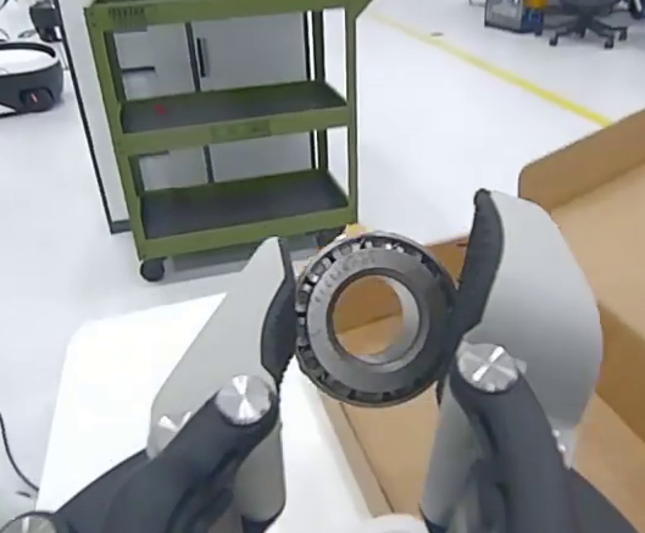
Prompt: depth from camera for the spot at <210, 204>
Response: 1.76 meters

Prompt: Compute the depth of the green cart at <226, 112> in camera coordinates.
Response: 1.55 meters

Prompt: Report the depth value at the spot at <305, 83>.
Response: 1.70 meters

